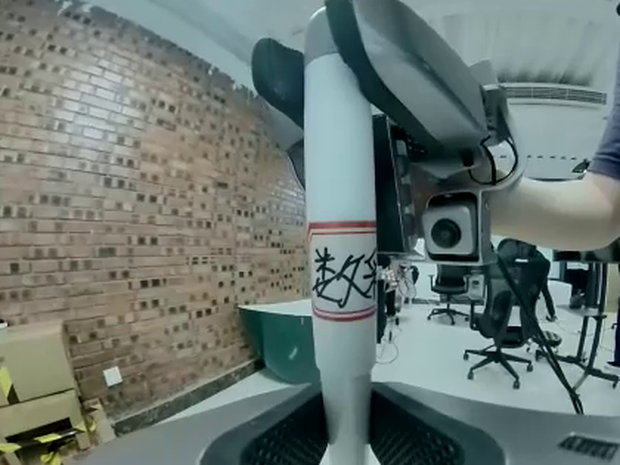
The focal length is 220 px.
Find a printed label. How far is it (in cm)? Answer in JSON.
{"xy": [341, 248], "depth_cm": 7.3}
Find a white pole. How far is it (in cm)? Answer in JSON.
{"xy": [341, 214], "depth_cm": 7.1}
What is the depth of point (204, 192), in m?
1.337
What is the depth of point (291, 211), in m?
2.201
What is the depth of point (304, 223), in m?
2.415
